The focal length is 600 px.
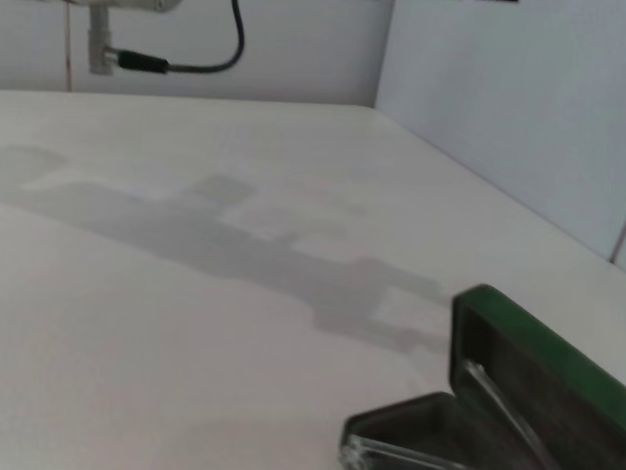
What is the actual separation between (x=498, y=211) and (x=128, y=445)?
40.3cm

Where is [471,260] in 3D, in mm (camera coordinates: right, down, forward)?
(122, 20, 463)

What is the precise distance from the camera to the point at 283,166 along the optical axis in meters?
0.565

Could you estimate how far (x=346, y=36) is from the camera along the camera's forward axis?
0.733 meters

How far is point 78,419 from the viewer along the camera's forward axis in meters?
0.264

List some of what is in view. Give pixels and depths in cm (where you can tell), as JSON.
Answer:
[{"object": "case", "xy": [534, 343], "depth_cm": 24.2}, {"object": "clear lens", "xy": [394, 457]}]

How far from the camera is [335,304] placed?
377 millimetres

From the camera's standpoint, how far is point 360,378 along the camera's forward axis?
32.0 centimetres

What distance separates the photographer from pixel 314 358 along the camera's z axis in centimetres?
32.9

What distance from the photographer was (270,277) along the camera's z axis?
1.286 feet

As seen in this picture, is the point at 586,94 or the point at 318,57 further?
the point at 318,57

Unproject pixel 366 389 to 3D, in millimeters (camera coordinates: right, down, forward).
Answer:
(28, 80, 314)

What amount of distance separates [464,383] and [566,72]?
340 millimetres

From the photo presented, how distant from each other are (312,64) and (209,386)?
0.525 meters

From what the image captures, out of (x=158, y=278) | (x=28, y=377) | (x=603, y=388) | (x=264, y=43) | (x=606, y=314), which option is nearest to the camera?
(x=603, y=388)

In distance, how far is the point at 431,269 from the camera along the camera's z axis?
1.443ft

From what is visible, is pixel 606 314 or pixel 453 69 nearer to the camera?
pixel 606 314

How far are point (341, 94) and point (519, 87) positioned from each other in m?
0.268
